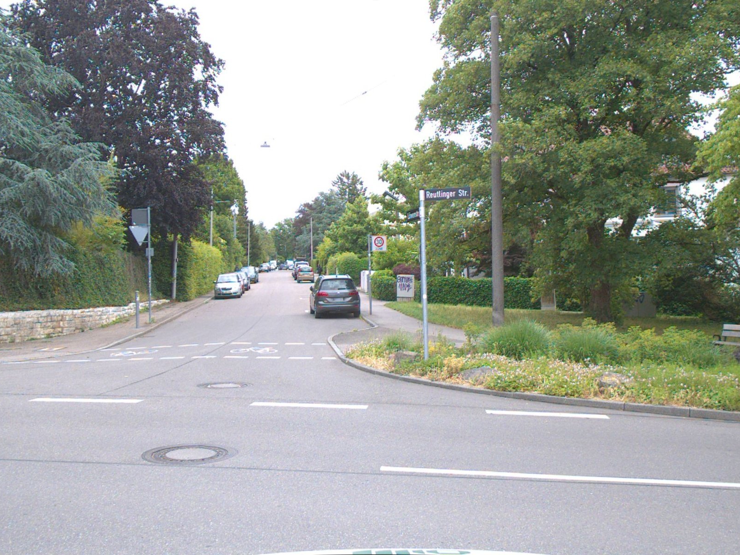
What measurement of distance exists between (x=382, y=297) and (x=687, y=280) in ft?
51.5

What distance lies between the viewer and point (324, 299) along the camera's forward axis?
92.4ft

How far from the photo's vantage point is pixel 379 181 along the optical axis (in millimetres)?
50175

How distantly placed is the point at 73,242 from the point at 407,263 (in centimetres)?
2389

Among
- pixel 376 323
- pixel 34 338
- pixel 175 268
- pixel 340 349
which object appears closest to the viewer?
pixel 340 349

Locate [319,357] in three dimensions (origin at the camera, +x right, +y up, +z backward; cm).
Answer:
(-108, -164, -1601)

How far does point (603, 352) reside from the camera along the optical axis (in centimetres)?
1372

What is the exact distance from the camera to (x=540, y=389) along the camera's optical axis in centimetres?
1069

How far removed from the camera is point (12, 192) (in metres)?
21.4

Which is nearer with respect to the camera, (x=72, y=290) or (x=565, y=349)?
(x=565, y=349)

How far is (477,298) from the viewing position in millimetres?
37716

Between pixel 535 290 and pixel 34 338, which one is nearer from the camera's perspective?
pixel 34 338

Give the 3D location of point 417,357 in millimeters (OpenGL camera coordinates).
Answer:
(834, -1338, -13053)

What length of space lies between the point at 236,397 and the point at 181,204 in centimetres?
2853

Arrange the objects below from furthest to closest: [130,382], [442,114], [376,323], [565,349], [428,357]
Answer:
1. [442,114]
2. [376,323]
3. [565,349]
4. [428,357]
5. [130,382]

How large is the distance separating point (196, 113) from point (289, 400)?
3118 centimetres

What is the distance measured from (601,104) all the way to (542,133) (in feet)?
12.4

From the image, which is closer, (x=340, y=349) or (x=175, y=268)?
(x=340, y=349)

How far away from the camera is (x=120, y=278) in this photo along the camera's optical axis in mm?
33642

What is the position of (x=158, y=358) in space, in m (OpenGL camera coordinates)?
(-4.67, -1.70, -16.51)

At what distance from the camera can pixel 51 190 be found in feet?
69.9

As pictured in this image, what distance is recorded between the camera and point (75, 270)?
904 inches

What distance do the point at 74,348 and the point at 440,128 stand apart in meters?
13.6
